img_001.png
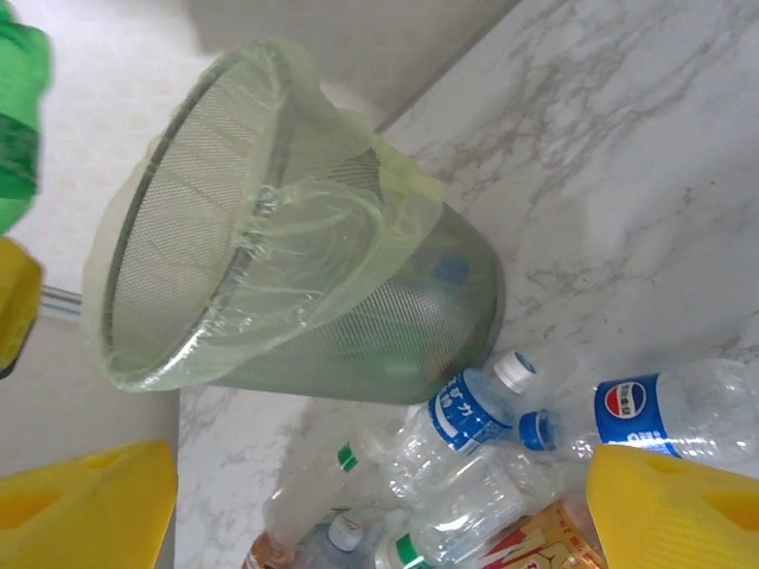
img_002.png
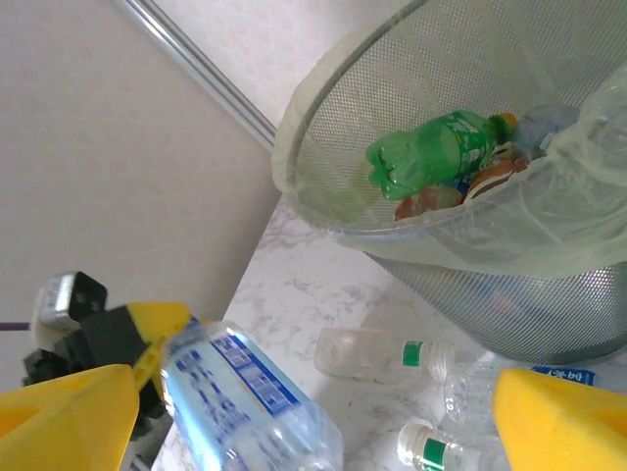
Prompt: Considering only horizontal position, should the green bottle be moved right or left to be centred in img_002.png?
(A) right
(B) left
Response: B

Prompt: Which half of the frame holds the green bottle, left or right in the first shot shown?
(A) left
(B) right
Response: A

